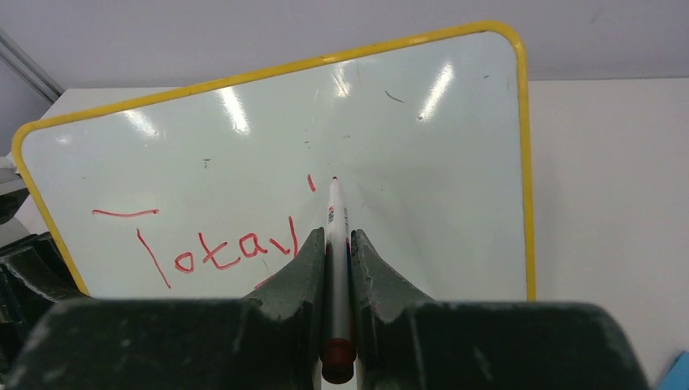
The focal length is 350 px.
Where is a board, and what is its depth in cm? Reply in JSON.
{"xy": [178, 176], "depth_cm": 24.1}
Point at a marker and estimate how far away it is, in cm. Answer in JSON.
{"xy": [338, 349], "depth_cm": 8.5}
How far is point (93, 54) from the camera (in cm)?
63.8
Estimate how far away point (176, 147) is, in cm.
23.4
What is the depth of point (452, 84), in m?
0.211
